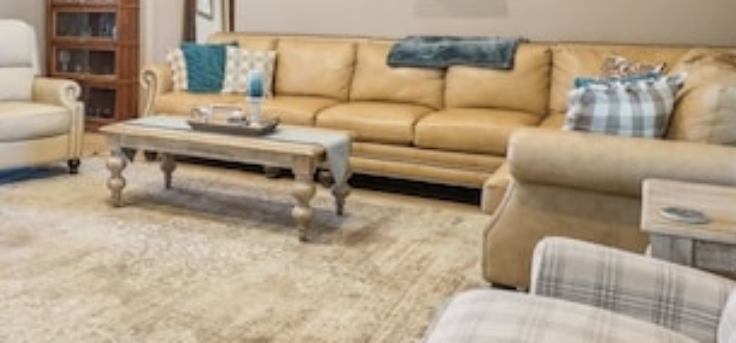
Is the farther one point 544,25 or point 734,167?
point 544,25

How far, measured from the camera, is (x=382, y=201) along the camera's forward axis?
5.08 metres

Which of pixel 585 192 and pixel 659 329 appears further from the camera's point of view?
pixel 585 192

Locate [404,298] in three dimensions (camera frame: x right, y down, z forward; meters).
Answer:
(0.13, 0.48, 3.34)

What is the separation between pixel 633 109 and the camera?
319 centimetres

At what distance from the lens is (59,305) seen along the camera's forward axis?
300 cm

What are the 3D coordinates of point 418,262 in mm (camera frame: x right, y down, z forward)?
(209, 396, 3852)

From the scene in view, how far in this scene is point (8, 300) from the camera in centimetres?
302

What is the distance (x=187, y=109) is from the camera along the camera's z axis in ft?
18.8

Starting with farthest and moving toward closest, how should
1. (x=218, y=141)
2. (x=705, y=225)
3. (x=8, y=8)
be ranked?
1. (x=8, y=8)
2. (x=218, y=141)
3. (x=705, y=225)

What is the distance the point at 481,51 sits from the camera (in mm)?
5619

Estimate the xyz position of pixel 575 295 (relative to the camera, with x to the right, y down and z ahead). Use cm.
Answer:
(43, 26, 193)

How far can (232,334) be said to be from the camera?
284 cm

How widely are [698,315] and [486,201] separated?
5.32 feet

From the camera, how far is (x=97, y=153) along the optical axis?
628 centimetres

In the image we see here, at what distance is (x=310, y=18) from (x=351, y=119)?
5.12 ft

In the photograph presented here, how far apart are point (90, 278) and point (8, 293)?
0.34 m

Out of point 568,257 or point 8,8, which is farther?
point 8,8

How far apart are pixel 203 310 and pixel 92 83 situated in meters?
4.83

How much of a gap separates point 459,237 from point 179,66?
8.85 feet

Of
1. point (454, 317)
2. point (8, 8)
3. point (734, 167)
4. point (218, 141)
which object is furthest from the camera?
point (8, 8)

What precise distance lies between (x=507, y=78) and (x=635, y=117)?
2.40 metres

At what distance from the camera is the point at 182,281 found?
337cm
